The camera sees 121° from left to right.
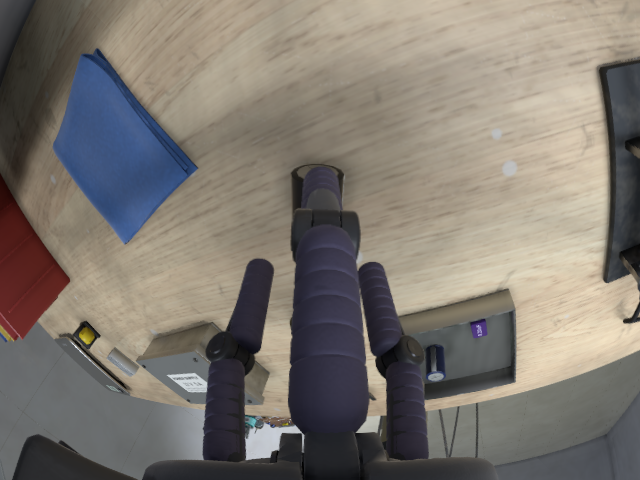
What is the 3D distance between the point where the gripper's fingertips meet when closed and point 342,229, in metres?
0.062

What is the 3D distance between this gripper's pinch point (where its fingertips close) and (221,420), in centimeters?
7.6

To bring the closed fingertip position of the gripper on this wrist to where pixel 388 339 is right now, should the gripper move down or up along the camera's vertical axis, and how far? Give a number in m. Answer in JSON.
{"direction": "down", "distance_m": 0.029}

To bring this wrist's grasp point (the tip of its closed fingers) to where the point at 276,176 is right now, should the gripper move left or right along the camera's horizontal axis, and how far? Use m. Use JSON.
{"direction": "left", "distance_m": 0.027}

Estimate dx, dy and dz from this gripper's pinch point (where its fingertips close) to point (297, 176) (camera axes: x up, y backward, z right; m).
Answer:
(0.043, -0.030, -0.011)

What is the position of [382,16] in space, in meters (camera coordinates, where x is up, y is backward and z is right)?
(0.113, -0.123, 0.032)

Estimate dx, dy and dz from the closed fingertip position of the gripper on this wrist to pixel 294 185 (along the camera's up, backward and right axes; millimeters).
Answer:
(38, -31, -13)

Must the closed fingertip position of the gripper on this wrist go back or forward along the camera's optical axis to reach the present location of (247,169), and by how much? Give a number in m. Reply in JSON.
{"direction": "forward", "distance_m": 0.060}

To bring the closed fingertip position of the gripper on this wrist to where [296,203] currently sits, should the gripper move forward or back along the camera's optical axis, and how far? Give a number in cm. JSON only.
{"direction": "forward", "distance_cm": 3.6}

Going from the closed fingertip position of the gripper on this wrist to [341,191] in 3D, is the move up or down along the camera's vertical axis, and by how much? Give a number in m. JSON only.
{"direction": "up", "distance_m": 0.035}

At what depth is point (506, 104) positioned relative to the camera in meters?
0.133

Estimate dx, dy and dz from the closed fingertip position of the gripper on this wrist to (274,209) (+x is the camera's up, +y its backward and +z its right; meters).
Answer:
(0.029, -0.073, -0.030)

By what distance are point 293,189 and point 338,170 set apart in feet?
0.092

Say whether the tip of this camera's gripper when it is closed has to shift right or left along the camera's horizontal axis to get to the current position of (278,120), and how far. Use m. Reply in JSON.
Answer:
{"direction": "left", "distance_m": 0.023}

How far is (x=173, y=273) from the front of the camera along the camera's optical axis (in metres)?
0.270

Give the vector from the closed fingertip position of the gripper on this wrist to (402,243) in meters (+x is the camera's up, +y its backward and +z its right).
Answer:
(0.006, -0.068, 0.057)

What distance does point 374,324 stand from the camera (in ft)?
0.384

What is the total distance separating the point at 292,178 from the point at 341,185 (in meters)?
0.027

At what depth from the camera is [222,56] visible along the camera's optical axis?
0.489 ft
